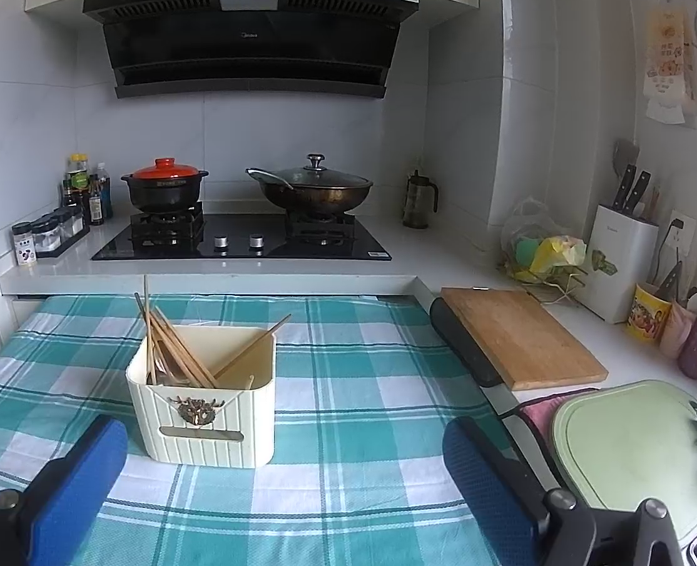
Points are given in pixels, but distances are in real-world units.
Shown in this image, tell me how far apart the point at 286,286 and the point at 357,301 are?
0.160 metres

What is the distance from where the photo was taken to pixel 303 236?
1.026 metres

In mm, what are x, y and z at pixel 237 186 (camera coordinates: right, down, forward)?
(-379, -341, 1277)

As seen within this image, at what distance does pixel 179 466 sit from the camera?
391mm

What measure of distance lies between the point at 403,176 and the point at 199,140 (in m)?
0.739

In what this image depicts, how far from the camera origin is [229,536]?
1.046 feet

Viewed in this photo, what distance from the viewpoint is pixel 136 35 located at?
0.834 meters

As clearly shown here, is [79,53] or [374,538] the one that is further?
[79,53]

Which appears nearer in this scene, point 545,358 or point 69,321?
point 545,358

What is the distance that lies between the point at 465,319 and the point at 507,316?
3.71 inches

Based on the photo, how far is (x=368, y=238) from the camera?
43.68 inches

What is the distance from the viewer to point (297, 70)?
1070 mm

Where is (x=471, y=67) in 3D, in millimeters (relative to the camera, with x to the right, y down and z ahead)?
(384, -625, 964)

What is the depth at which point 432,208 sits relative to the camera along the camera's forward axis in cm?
129.0

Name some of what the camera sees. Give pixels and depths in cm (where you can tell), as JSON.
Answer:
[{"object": "pale green cutting board", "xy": [635, 453]}, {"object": "cream ribbed plastic utensil box", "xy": [206, 421], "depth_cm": 36.7}, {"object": "teal-and-white plaid tablecloth", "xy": [291, 528], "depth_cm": 34.2}]

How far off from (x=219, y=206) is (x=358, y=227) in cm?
49.5

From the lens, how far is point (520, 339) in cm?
60.6
